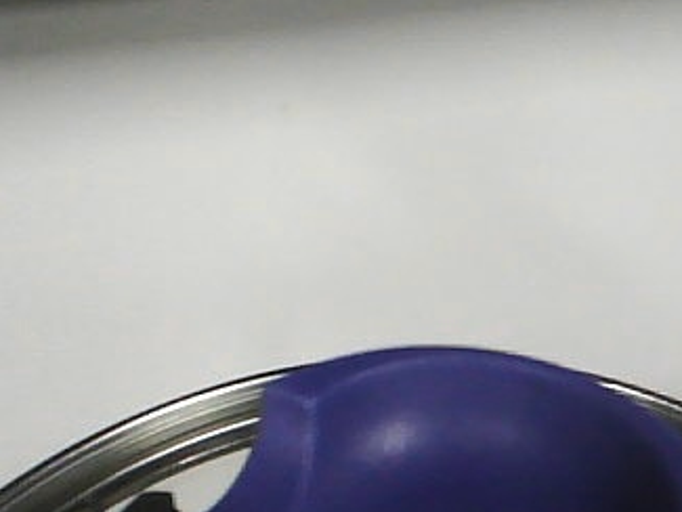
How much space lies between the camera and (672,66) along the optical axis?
42.2cm

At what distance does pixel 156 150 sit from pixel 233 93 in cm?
3.6

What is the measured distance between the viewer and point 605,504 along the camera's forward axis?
4.31 inches

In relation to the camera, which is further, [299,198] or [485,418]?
[299,198]

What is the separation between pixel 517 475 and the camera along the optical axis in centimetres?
11.5

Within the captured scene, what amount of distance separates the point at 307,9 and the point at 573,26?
0.107 m

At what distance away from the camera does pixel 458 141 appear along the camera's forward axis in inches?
16.46

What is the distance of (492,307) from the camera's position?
46.3 centimetres

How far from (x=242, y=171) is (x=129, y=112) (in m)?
0.047

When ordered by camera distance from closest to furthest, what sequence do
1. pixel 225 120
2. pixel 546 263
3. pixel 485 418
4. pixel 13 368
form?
pixel 485 418 < pixel 225 120 < pixel 13 368 < pixel 546 263

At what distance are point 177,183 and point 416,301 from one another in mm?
118

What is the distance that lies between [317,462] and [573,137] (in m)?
0.338

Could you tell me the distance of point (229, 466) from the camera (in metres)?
0.196

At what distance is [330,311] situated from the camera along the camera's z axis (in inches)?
17.58

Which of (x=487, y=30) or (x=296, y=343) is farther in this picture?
(x=296, y=343)

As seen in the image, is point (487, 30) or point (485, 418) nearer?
point (485, 418)

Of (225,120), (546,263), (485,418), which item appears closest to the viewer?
(485,418)

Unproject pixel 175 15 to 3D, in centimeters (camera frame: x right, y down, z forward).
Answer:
(-5.7, -8.4, 37.1)

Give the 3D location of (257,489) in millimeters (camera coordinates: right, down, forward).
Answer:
(-9, 25, 111)

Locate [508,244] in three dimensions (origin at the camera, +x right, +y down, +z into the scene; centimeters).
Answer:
(7.4, -0.5, 44.8)

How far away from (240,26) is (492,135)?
0.111 metres

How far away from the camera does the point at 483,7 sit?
393mm

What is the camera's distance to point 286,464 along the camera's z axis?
11.3 centimetres
